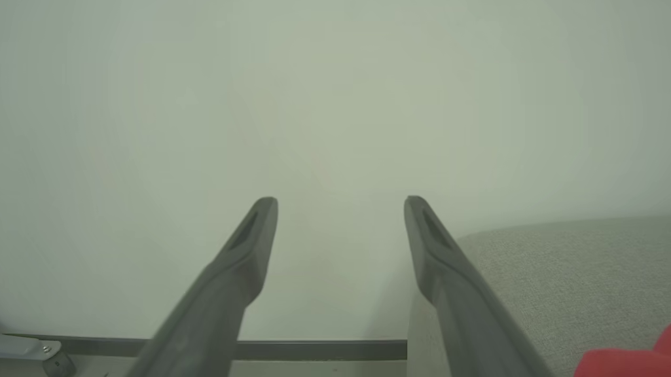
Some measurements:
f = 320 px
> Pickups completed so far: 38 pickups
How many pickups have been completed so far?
38 pickups
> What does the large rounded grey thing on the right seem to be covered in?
It seems to be covered in woven fabric.
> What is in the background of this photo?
A plain pale wall with a dark strip along its base.
> Is the seat @ [622, 264] set back farther from the camera than the surface at [391, 16]?
no
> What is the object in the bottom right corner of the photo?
A bright red item, only partly in view
> Does the surface at [351, 319] fall at a range of less than 80 cm from the camera?
yes
